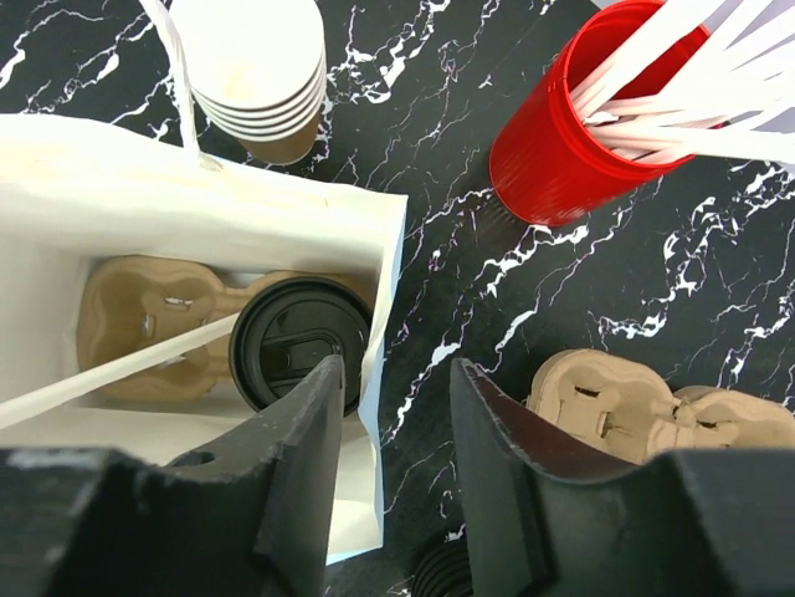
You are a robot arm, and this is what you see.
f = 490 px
Turn the image a quarter turn anticlockwise: which of the brown pulp cup carrier @ (142, 301) or the white stick @ (18, 409) is then nearer the right-hand edge?
Answer:
the white stick
Hauling the red cup @ (553, 173) over to the white stick @ (18, 409), which side of the red cup @ (553, 173) is the trailing side, left or right?
Answer:
right
Which side of the photo is the red cup @ (553, 173) on, right or left?
Answer:
right
If this camera image were flipped horizontally once, which side of the white stick @ (18, 409) would the black lid @ (302, 320) be on: left or right?
Answer:
left
If you listed the objects in the order a Hebrew reader scans a line, which comes first, the black lid @ (302, 320) or the brown pulp cup carrier @ (142, 301)?
Answer:
the black lid
